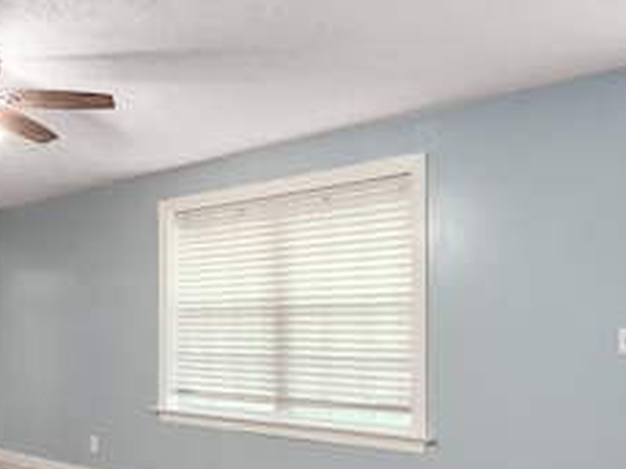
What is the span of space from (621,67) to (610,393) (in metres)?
1.43

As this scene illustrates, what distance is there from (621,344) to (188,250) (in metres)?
2.83

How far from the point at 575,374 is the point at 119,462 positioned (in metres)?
3.31

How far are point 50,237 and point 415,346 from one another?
3.52 metres

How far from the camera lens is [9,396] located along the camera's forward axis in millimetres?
6398

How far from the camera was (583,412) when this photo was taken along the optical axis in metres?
3.68

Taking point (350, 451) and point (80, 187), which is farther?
point (80, 187)

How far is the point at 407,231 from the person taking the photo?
4.35 m

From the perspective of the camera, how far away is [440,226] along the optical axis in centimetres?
421

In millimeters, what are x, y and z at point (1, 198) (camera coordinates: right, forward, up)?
(-2667, 6199, 317)

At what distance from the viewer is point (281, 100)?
13.1 ft

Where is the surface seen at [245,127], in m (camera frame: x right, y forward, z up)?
(-0.42, 4.46, 0.58)

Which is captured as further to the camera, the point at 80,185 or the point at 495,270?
the point at 80,185

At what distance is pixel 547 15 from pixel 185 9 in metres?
1.34

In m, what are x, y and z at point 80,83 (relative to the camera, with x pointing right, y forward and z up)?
(-1.10, 3.56, 0.70)

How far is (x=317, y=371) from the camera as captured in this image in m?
4.58

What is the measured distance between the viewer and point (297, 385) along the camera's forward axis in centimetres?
466

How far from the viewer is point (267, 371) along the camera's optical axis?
481cm

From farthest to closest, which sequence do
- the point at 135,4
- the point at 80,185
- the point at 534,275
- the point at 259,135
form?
the point at 80,185, the point at 259,135, the point at 534,275, the point at 135,4

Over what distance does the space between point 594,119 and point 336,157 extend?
1348 millimetres

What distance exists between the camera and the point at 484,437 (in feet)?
12.8

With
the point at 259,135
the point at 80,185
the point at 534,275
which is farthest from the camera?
the point at 80,185

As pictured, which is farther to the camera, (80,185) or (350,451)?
(80,185)
